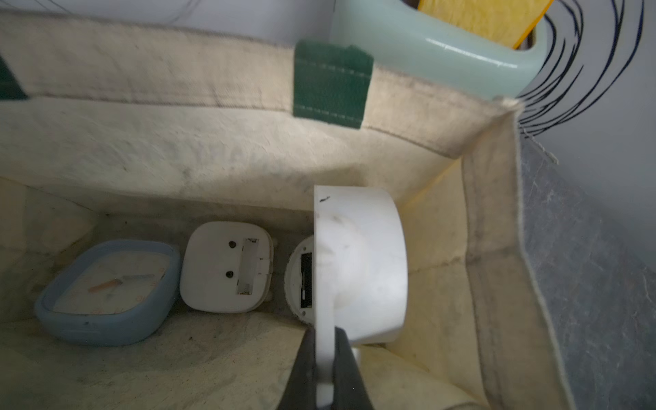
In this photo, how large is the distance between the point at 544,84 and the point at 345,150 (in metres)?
0.49

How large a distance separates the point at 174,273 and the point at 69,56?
202mm

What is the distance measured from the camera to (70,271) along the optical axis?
215 mm

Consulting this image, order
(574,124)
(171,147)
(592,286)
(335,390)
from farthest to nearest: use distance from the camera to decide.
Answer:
1. (574,124)
2. (592,286)
3. (171,147)
4. (335,390)

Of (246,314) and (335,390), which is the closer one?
(335,390)

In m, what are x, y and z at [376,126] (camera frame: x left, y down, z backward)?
(-0.024, -0.036, -0.110)

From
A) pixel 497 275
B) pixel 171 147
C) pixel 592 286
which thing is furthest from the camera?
pixel 592 286

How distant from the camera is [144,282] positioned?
22.5 centimetres

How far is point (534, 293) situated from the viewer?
83mm

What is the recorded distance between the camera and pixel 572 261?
0.35m

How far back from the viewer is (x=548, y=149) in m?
0.44

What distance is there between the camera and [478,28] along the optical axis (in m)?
0.22

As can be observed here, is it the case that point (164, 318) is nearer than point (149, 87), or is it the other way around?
point (149, 87)

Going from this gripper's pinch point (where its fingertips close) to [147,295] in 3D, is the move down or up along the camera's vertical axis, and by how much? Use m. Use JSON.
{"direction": "down", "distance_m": 0.027}

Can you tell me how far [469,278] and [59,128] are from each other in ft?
0.69

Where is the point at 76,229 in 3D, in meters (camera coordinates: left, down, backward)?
(0.265, 0.021, -0.243)

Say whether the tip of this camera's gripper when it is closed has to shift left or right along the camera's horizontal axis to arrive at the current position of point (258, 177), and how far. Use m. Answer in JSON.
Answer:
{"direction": "left", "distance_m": 0.046}

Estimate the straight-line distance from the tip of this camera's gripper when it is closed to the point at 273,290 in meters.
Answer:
0.20

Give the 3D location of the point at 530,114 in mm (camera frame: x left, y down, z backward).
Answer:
(-389, -166, -436)

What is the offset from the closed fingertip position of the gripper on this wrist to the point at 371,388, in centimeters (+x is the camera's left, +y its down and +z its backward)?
(-2.2, 3.2, -1.7)

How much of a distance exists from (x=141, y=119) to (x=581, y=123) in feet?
1.95

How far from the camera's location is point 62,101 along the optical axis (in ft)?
0.33

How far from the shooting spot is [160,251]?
0.25 metres

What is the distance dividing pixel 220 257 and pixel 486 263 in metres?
0.24

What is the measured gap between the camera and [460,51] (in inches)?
8.46

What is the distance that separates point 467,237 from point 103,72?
0.568ft

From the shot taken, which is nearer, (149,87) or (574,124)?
(149,87)
